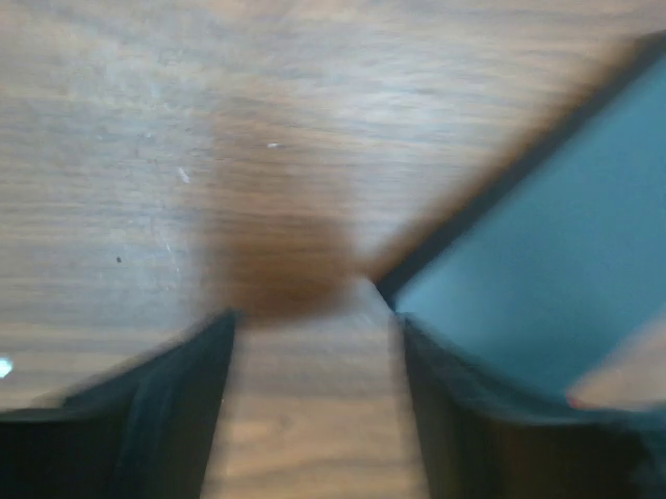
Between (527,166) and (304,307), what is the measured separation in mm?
111

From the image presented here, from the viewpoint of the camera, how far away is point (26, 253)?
0.154 metres

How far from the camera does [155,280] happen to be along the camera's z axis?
0.165 meters

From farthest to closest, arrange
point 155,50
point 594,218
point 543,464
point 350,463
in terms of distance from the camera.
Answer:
point 350,463 > point 594,218 > point 155,50 > point 543,464

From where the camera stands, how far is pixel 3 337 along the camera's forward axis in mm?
162

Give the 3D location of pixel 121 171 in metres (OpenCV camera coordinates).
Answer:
(-0.082, -0.031, 0.151)

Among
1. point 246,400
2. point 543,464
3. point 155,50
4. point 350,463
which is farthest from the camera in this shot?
point 350,463

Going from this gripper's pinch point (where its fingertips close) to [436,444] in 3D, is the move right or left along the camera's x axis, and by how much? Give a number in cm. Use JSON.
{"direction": "right", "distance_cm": 3.2}

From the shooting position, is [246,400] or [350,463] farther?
[350,463]

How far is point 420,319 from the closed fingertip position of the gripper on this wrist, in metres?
0.043

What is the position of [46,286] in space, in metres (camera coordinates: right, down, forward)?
(-0.116, 0.013, 0.159)

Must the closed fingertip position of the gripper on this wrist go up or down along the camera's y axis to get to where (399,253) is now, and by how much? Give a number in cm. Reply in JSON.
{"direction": "up", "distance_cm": 2.4}

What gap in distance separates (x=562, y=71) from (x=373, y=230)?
10.4 cm

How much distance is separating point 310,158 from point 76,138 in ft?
0.281

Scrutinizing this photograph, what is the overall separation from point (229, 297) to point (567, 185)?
5.66 inches

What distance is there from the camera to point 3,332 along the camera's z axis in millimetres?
161

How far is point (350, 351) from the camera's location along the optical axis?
19.0cm

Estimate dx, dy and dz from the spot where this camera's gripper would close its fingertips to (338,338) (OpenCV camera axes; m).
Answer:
(0.008, 0.015, 0.039)

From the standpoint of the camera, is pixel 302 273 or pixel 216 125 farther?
pixel 302 273

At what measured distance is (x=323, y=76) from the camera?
0.154m

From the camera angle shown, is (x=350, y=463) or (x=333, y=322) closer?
(x=333, y=322)

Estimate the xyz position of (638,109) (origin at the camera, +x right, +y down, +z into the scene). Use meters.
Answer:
(0.113, -0.054, 0.152)

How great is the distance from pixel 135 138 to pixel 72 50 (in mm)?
34

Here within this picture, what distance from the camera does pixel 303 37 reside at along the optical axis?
14.9cm

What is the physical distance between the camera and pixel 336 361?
191 millimetres

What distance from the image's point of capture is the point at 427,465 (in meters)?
0.110

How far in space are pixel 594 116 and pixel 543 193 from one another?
36mm
